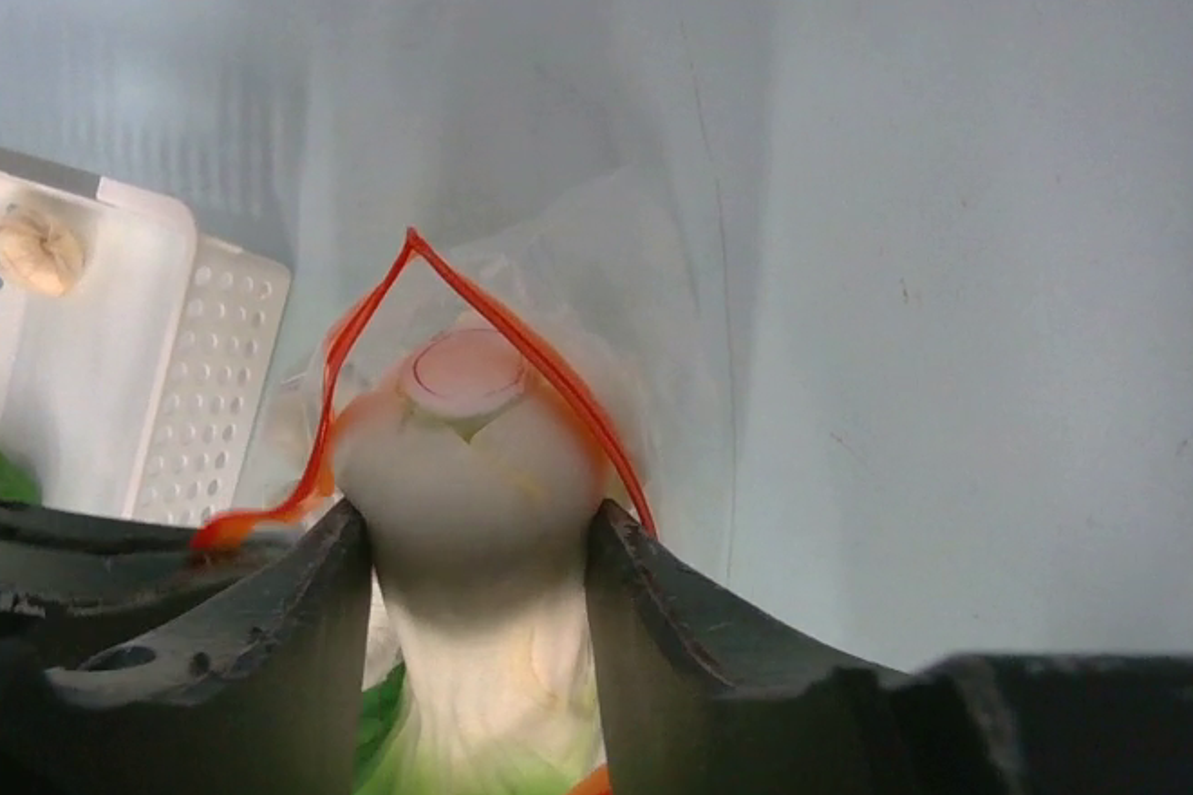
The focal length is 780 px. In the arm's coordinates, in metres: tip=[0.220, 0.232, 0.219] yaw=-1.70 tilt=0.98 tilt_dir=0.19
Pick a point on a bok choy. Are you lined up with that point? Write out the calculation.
Bok choy: pixel (463, 452)
Going straight down, the gripper lands at: (482, 517)
Gap right in the picture ≈ 0.004 m
Gap up in the picture ≈ 0.013 m
Picture right, in the arm's axes = (cos(yaw), sin(yaw)) = (cos(-1.70), sin(-1.70)) = (-0.129, -0.992)
Picture up, in the arm's axes = (-sin(yaw), cos(yaw)) = (0.992, -0.129)
Move = gap right × picture right + gap up × picture up = 0.004 × (-0.129, -0.992) + 0.013 × (0.992, -0.129) = (0.012, -0.006) m
Target = tip + move = (0.220, 0.232) + (0.012, -0.006) = (0.232, 0.226) m
Distance to move = √(0.012² + (-0.006)²) = 0.013 m
Lined up (within 0.02 m)? 0.013 < 0.02, so yes
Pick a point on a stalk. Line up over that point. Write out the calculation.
Stalk: pixel (481, 506)
Going straight down, the gripper lands at: (482, 517)
Gap right in the picture ≈ 0.009 m
Gap up in the picture ≈ 0.004 m
Picture right, in the arm's axes = (cos(yaw), sin(yaw)) = (cos(-1.70), sin(-1.70)) = (-0.129, -0.992)
Picture up, in the arm's axes = (-sin(yaw), cos(yaw)) = (0.992, -0.129)
Move = gap right × picture right + gap up × picture up = 0.009 × (-0.129, -0.992) + 0.004 × (0.992, -0.129) = (0.003, -0.009) m
Target = tip + move = (0.220, 0.232) + (0.003, -0.009) = (0.223, 0.223) m
Distance to move = √(0.003² + (-0.009)²) = 0.009 m
Lined up before the move (within 0.02 m)? 0.009 < 0.02, so yes
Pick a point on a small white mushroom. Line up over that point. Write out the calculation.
Small white mushroom: pixel (40, 250)
Going straight down, the gripper lands at: (482, 517)
Gap right in the picture ≈ -0.344 m
Gap up in the picture ≈ 0.123 m
Picture right, in the arm's axes = (cos(yaw), sin(yaw)) = (cos(-1.70), sin(-1.70)) = (-0.129, -0.992)
Picture up, in the arm's axes = (-sin(yaw), cos(yaw)) = (0.992, -0.129)
Move = gap right × picture right + gap up × picture up = -0.344 × (-0.129, -0.992) + 0.123 × (0.992, -0.129) = (0.166, 0.325) m
Target = tip + move = (0.220, 0.232) + (0.166, 0.325) = (0.386, 0.557) m
Distance to move = √(0.166² + 0.325²) = 0.365 m
Lined up before the move (within 0.02 m)? 0.365 ≥ 0.02, so no
